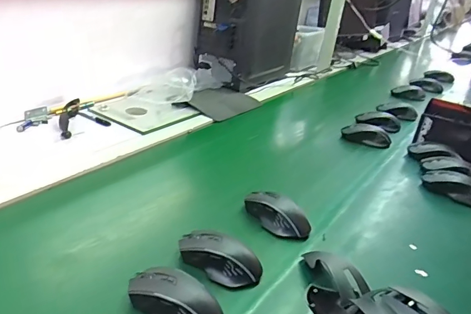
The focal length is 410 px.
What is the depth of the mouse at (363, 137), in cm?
104.2
